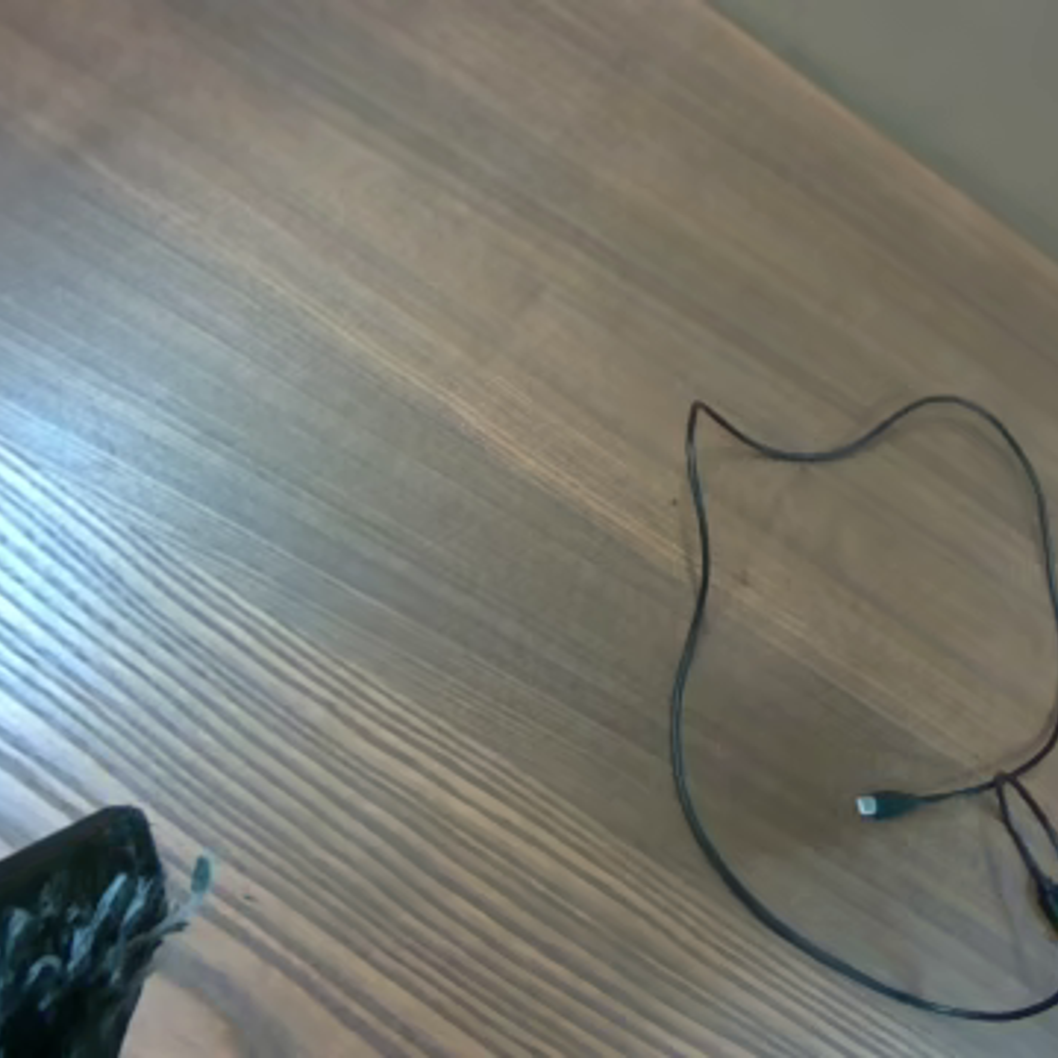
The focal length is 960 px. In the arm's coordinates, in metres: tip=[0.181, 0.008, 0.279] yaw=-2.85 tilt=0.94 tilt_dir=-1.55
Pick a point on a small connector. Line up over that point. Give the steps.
Small connector: pixel (877, 806)
Spot straight below the gripper: (341, 937)
Offset right in the picture ≈ 0.237 m
Offset up in the picture ≈ 0.062 m
Picture right, in the arm's axes = (cos(yaw), sin(yaw)) = (cos(-2.85), sin(-2.85)) = (-0.958, -0.287)
Picture up, in the arm's axes = (-sin(yaw), cos(yaw)) = (0.287, -0.958)
Move = offset right × picture right + offset up × picture up = 0.237 × (-0.958, -0.287) + 0.062 × (0.287, -0.958) = (-0.209, -0.127) m
New position = tip + move = (0.181, 0.008) + (-0.209, -0.127) = (-0.028, -0.119) m
Distance to move = √((-0.209)² + (-0.127)²) = 0.245 m
Lined up to begin with (within 0.02 m)? 0.245 ≥ 0.02, so no
